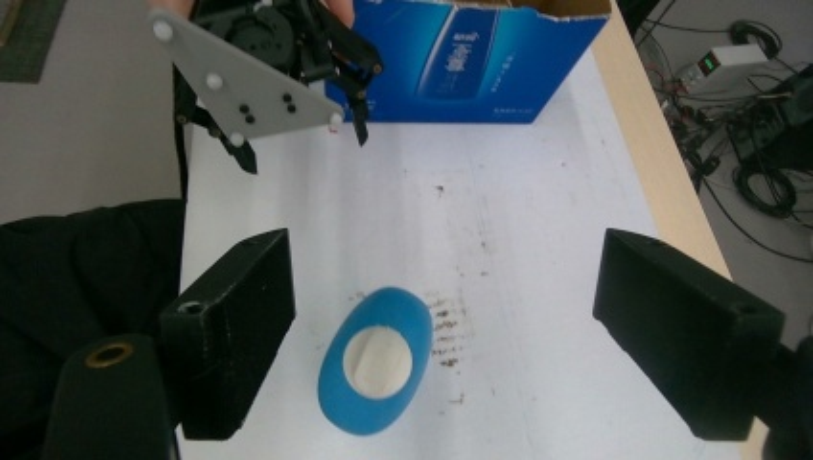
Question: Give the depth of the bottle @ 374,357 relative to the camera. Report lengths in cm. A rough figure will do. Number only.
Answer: 19

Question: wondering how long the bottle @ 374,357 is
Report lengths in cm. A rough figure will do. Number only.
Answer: 8

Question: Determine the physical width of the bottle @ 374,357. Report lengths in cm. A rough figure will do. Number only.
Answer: 5

